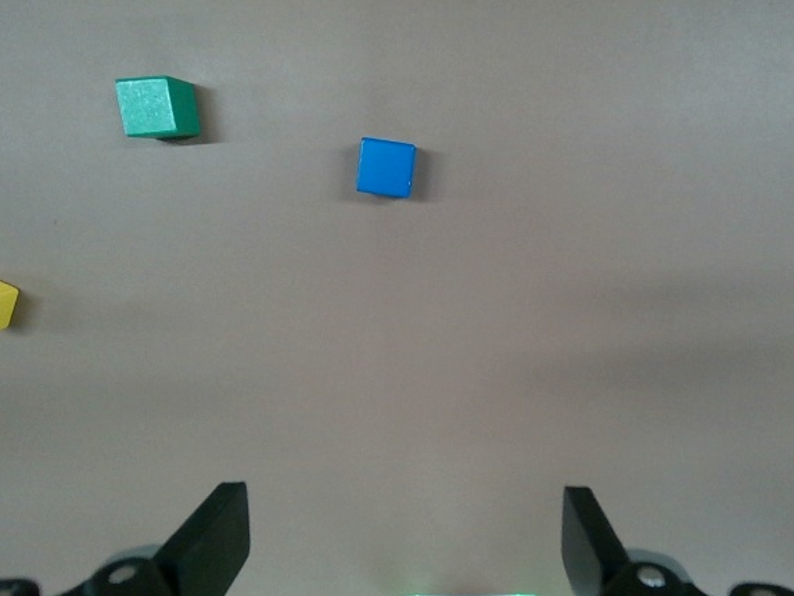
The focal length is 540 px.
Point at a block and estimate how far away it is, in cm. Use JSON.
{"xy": [158, 104], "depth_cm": 48.7}
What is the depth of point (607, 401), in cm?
61.2
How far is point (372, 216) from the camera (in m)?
0.560
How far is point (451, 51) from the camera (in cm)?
52.1
